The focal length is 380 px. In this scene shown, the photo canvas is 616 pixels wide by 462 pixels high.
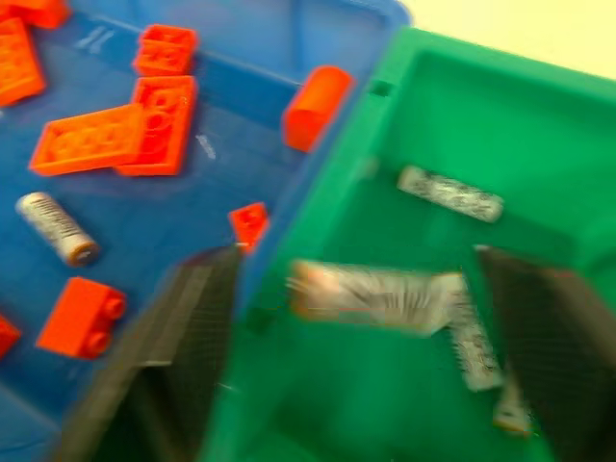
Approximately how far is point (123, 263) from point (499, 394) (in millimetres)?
176

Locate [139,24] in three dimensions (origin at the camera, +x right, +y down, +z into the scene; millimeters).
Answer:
(-108, -135, 246)

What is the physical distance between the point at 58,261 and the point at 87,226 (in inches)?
0.83

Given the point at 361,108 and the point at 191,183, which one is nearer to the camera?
the point at 361,108

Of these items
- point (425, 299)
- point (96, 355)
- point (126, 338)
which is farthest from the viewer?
point (96, 355)

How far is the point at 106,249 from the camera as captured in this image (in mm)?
185

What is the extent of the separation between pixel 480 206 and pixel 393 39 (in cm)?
8.7

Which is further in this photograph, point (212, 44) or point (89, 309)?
point (212, 44)

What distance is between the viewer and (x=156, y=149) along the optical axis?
7.85 inches

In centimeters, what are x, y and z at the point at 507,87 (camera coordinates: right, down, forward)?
(7.3, -5.1, 13.4)

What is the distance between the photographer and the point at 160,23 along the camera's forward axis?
0.236 metres

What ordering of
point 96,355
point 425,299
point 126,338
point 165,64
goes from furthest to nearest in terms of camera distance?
point 165,64 → point 96,355 → point 425,299 → point 126,338

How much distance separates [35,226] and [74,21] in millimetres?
158

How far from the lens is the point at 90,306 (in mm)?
158

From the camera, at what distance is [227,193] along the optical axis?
0.643 ft

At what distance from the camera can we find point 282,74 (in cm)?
22.4

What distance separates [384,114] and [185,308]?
0.321 ft

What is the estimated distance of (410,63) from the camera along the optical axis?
0.446 ft

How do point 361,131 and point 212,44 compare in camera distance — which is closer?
point 361,131

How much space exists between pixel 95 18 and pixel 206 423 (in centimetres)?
28.6

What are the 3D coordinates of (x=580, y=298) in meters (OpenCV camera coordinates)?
(0.049, 0.012, 0.066)

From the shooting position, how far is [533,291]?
0.242 ft

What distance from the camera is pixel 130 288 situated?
0.575 ft
